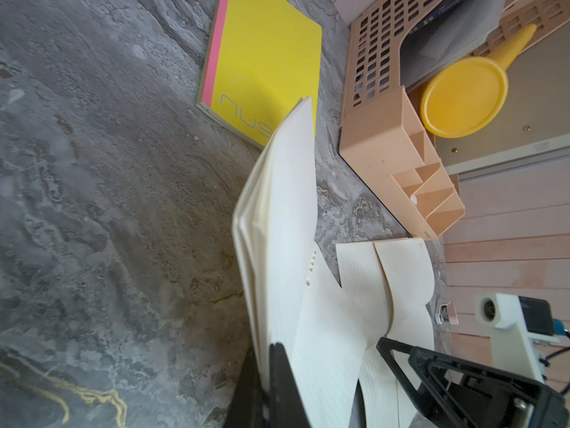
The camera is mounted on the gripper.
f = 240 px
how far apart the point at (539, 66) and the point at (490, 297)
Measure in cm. 36.8 cm
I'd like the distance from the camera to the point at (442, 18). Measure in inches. 15.1 in
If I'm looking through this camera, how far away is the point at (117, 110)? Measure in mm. 159 mm
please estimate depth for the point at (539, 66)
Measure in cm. 39.7 cm
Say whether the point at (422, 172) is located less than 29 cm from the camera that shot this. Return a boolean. false
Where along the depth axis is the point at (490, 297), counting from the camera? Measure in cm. 24.7 cm
